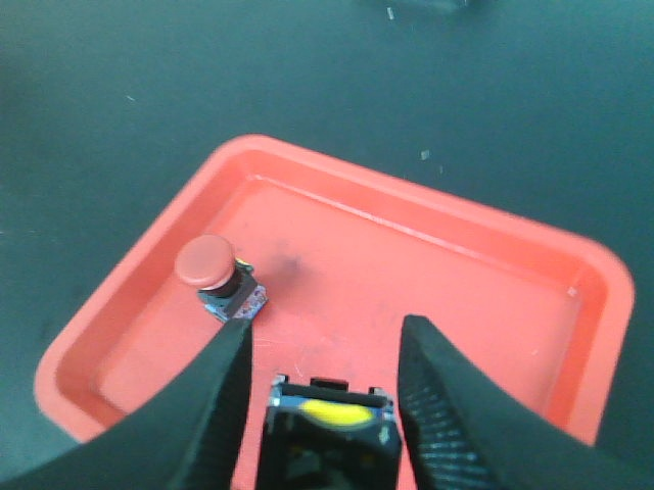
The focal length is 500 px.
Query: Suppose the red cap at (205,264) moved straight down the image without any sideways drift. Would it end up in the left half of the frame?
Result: yes
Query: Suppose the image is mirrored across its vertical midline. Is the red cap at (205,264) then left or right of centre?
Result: right
